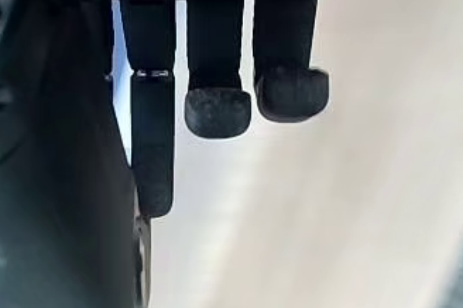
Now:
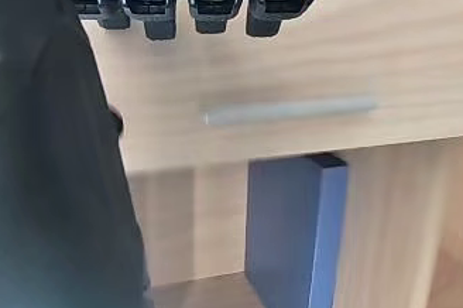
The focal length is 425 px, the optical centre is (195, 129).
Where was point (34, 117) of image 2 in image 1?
on the gripper
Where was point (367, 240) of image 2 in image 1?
out of view
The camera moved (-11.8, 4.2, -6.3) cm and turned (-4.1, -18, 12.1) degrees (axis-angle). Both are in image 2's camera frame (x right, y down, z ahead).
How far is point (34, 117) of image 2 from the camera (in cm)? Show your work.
Match in image 1: it moves with the camera, so can't triangulate
Depth by eye ~ 5.1 cm
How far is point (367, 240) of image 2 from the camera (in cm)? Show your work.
Match in image 1: out of view, so can't triangulate
Depth by eye ~ 48.4 cm
